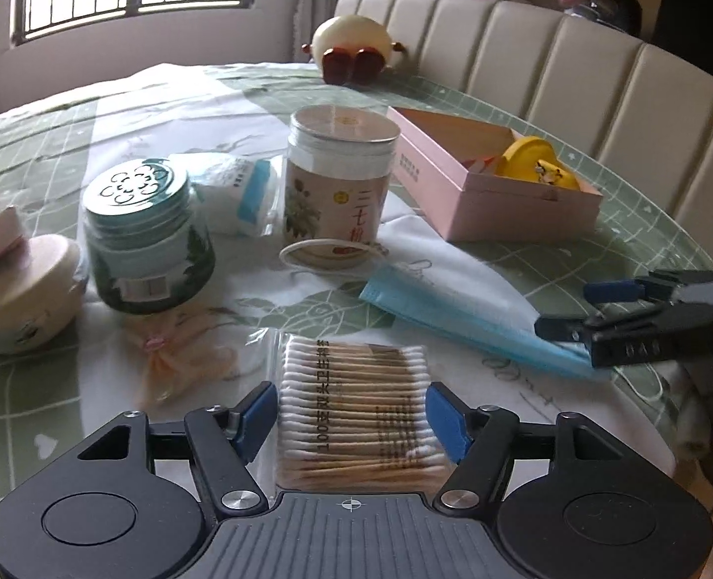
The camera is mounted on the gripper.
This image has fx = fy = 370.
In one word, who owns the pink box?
Unknown
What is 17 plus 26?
It is 43
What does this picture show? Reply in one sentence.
A black gripper reaches toward a clear packet of cotton swabs on a green and white patterned fabric surface, with jars, a blue face mask, a peach bow and a pink box nearby.
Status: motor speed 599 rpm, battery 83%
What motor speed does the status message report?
599 rpm
Checking: how far is the peach bow near <175, 357> from point <180, 377>? Use a full sentence.
The vector from the peach bow near <175, 357> to point <180, 377> has a length of 0.014 m.
Determine the distance from point <311, 360> to the green-lidded jar near <145, 243>. Use a full sentence.
The real-world distance between point <311, 360> and the green-lidded jar near <145, 243> is approximately 0.114 m.
Which has the larger depth value, point <584, 256> or the green-lidded jar near <145, 243>? Use a full sentence.
Between the green-lidded jar near <145, 243> and point <584, 256>, the one that lies farther from the camera is point <584, 256>.
